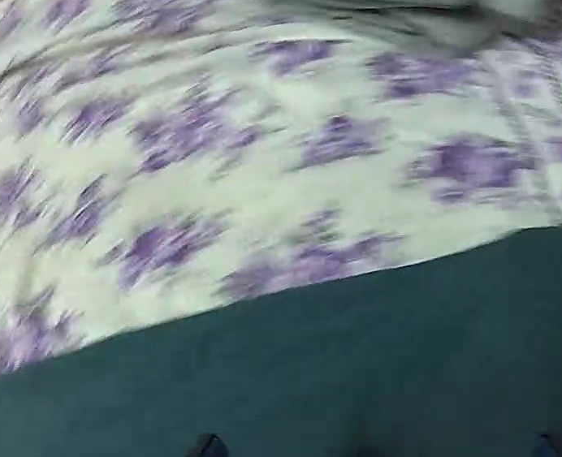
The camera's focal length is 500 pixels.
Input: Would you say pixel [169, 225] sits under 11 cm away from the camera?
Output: No.
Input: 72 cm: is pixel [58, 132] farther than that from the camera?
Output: No.
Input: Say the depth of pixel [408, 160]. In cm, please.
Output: 24.4
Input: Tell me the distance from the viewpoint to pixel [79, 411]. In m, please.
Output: 0.206
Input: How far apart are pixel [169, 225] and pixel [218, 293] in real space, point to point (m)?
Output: 0.058
